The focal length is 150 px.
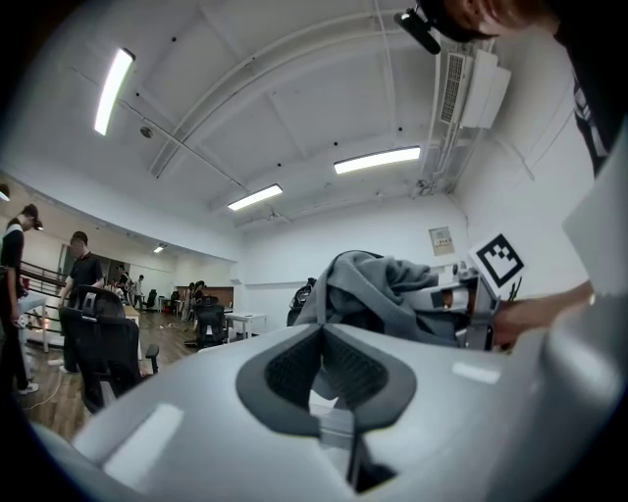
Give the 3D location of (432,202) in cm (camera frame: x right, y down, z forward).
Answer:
(241.3, -100.0, 256.1)

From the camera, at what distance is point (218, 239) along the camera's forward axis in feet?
10.98

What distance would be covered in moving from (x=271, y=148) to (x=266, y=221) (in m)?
1.92

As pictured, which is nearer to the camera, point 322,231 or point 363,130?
point 363,130

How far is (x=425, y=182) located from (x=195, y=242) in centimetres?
473.3

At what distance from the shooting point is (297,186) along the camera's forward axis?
2.85 metres

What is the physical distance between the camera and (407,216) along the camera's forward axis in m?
2.70

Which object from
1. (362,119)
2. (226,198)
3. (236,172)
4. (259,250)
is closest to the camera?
(362,119)

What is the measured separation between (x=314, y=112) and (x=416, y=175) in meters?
2.01

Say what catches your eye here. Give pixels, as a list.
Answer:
- garment (378,289)

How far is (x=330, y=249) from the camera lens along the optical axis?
3131 mm

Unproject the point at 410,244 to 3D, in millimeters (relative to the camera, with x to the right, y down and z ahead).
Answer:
(1804, -105, 2573)

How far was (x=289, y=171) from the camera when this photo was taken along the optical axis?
7.992ft

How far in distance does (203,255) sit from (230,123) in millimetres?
2901

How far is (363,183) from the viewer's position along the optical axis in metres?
2.75

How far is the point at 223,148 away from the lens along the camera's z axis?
6.274ft

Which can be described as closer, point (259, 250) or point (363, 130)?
point (363, 130)

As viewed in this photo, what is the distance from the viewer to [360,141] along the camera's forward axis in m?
1.94
